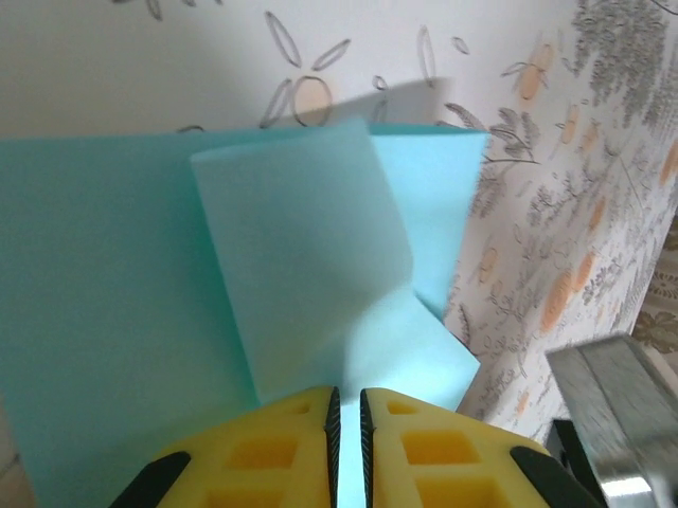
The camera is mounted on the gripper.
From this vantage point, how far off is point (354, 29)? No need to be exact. 77mm
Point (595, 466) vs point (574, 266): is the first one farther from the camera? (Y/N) N
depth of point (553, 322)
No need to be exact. 240mm
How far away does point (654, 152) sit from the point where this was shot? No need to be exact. 290mm
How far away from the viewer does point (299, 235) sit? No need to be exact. 77mm
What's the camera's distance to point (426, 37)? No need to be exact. 91mm
